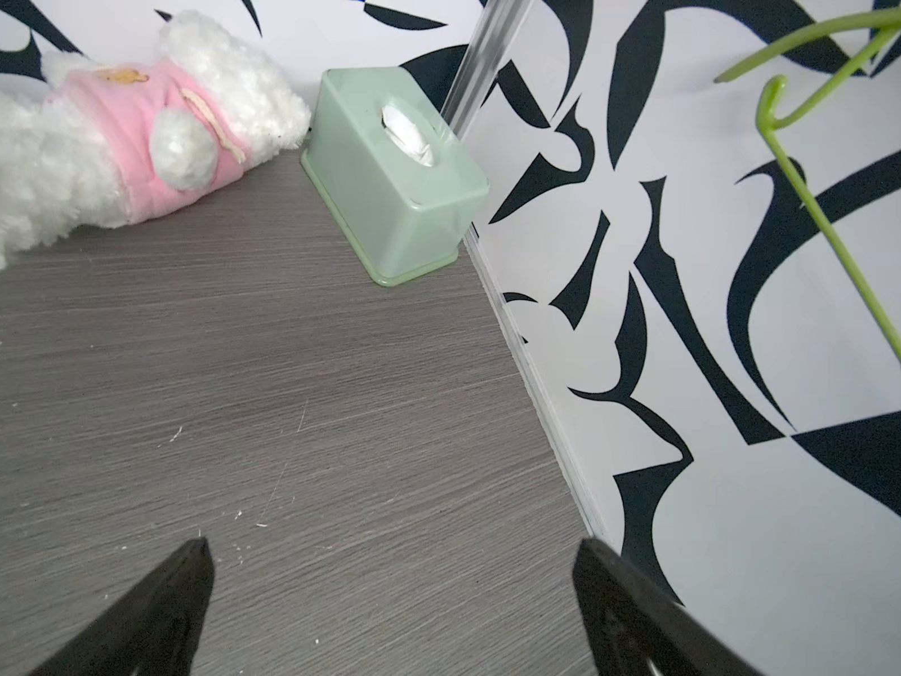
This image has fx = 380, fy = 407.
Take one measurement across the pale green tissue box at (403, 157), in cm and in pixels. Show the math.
True size ≈ 14.8 cm
Edge pixels: (327, 204), (450, 129)
Size in pixels = √((450 - 327)² + (204 - 129)²) = 144 px
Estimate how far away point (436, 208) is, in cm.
34.2
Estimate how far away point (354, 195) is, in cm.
38.2
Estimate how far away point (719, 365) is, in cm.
32.4
